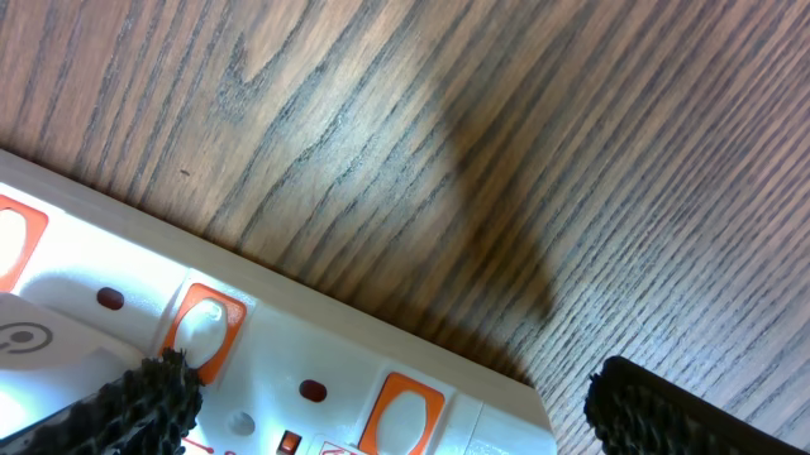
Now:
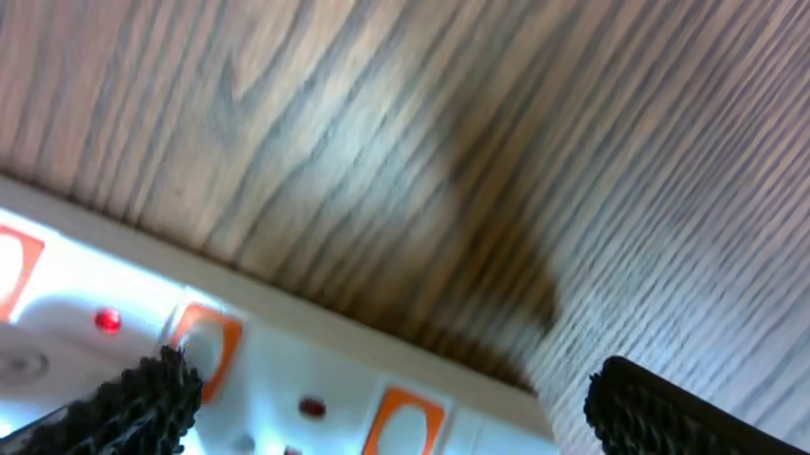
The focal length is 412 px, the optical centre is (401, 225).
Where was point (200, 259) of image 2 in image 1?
[204, 241]
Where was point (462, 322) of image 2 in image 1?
[463, 313]
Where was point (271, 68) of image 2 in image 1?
[283, 51]
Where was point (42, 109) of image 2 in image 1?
[47, 83]
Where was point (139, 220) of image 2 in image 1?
[143, 200]
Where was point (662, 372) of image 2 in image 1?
[658, 367]
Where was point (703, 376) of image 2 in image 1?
[697, 371]
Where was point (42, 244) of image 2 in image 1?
[46, 219]
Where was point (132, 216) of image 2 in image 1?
[135, 196]
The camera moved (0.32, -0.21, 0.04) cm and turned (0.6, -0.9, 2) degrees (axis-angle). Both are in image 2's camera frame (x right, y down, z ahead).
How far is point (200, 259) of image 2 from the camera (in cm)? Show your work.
Same point in image 1: (204, 241)
Lens distortion: small
Corrected for the turn = (204, 241) rotated by (-0.6, 0.9, -2) degrees = (213, 252)
Disparity in x = 213 - 200 = 13 px
Pixels from centre = 213 - 401 = -188 px
Depth = (focal length * move right - pixels from centre * move ahead) / disparity = (412 * 0.32 - (-188) * 0.04) / 13 = (131.84 - (-7.52)) / 13 = 139.36 / 13 = 10.7 cm
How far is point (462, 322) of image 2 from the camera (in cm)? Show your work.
Same point in image 1: (463, 313)
Lens distortion: small
Corrected for the turn = (463, 313) rotated by (-0.6, 0.9, -2) degrees = (473, 315)
Disparity in x = 473 - 462 = 11 px
Pixels from centre = 473 - 401 = 72 px
Depth = (focal length * move right - pixels from centre * move ahead) / disparity = (412 * 0.32 - 72 * 0.04) / 11 = (131.84 - 2.88) / 11 = 128.96 / 11 = 11.7 cm
